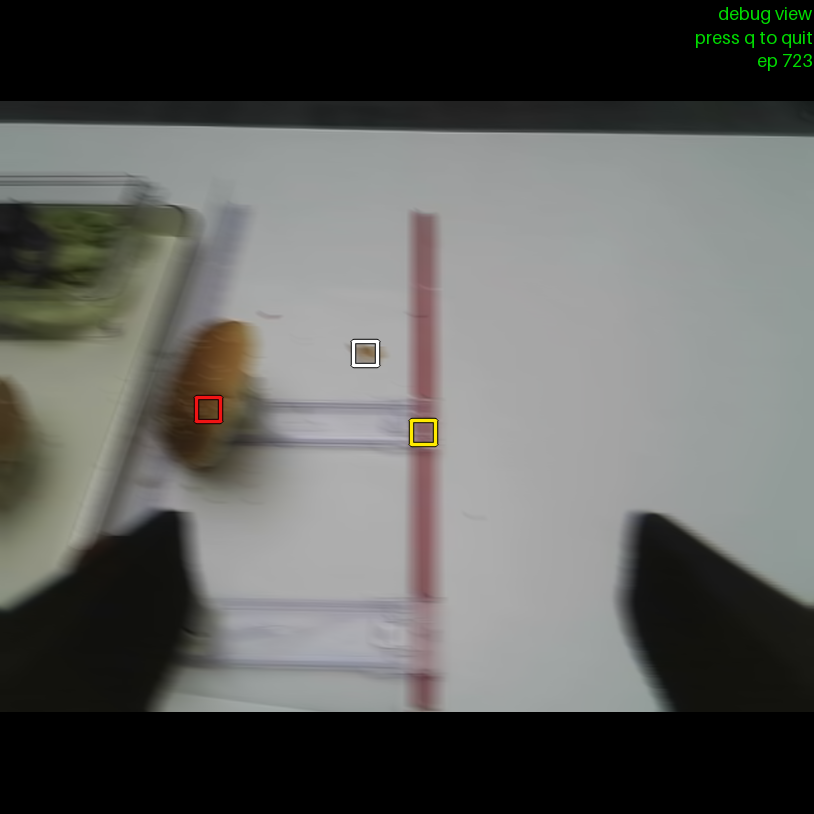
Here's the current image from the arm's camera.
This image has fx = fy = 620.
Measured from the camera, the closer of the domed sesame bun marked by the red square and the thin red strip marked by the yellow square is the domed sesame bun.
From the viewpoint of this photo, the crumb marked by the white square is forty-five centimetres away.
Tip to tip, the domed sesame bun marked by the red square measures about eight centimetres.
